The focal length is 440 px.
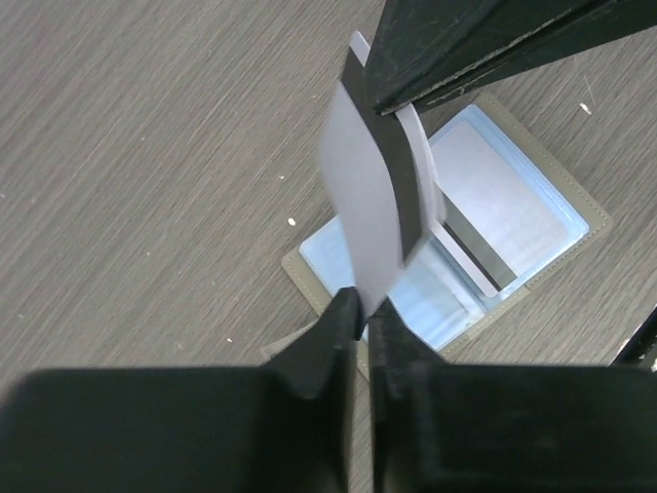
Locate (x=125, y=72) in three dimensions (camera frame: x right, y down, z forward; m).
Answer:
(-0.139, -0.121, 0.319)

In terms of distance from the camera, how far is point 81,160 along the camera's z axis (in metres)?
0.32

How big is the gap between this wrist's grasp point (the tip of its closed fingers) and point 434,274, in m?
0.10

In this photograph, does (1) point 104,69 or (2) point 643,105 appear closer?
(2) point 643,105

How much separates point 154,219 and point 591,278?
0.27 meters

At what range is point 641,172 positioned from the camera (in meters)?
0.23

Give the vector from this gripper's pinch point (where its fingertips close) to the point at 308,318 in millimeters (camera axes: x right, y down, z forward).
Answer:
(-22, 24, 115)

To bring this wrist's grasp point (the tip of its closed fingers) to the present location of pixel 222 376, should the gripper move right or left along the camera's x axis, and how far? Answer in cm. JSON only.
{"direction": "left", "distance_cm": 1.9}

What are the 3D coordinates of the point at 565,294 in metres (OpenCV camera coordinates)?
(0.131, 0.026, 0.234)

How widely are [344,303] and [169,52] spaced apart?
26.1 cm

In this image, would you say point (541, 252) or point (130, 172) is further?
point (130, 172)

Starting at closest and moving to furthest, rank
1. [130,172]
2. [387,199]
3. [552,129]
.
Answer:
[387,199], [552,129], [130,172]

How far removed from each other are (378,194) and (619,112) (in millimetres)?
200

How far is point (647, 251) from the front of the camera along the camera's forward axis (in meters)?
0.23

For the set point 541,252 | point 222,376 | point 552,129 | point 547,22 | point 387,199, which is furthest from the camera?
point 552,129

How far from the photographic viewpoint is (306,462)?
57 millimetres

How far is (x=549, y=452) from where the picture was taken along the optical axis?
0.03 metres

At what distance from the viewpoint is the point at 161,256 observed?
11.48 inches

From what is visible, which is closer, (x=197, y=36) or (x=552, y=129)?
(x=552, y=129)

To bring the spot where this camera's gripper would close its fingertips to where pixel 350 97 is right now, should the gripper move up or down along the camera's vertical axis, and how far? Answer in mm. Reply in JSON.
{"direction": "up", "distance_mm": 67}

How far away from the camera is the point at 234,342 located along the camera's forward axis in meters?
0.27

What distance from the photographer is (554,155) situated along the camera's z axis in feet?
0.80

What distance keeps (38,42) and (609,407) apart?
41.6cm

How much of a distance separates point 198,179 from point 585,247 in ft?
0.78

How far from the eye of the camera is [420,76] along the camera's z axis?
0.11m

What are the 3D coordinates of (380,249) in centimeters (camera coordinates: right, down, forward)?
(1.5, 0.1, 12.8)

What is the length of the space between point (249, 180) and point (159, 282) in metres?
0.09
